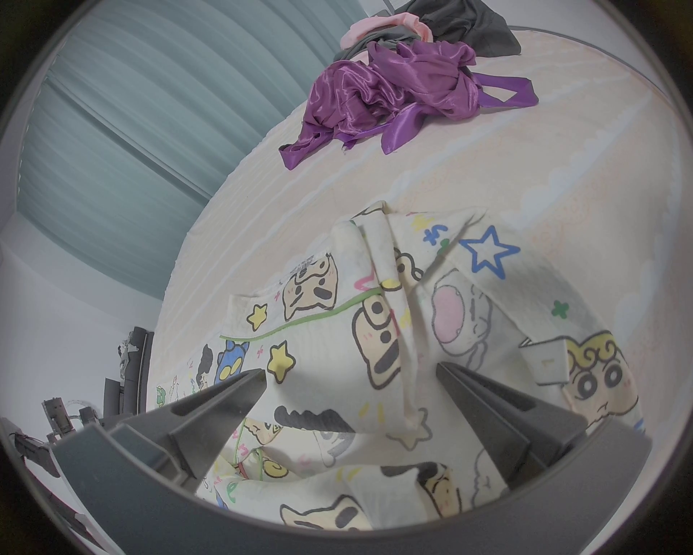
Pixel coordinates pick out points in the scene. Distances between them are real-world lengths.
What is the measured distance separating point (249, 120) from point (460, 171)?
1439 mm

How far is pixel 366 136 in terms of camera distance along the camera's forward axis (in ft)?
0.600

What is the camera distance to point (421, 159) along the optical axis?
12.7cm

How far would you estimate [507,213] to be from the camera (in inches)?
3.09

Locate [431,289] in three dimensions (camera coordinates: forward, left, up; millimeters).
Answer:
(90, -43, -6)

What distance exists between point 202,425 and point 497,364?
0.113 metres

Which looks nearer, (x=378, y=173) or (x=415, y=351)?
(x=415, y=351)

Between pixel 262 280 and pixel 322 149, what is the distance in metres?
0.208

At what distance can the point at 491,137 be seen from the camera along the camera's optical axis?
98 mm

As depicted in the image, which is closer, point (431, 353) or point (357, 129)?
point (431, 353)

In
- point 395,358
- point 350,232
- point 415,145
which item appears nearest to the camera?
point 395,358

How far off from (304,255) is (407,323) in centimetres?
10.6

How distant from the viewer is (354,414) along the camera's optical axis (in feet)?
0.225

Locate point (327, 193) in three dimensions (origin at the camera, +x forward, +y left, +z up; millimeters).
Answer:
(177, 18, 85)

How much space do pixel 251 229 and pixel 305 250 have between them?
0.155 meters

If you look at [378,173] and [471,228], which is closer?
[471,228]

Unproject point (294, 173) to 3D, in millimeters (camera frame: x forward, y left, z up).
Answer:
(257, 78, 160)

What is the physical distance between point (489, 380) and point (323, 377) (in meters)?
0.070

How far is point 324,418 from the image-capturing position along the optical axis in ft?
0.241

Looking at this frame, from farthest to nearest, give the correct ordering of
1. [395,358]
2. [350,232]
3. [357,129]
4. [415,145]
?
[357,129] > [415,145] > [350,232] > [395,358]

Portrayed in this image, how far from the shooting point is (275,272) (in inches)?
6.73

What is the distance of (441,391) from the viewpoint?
0.227ft

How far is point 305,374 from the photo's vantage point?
0.281 ft
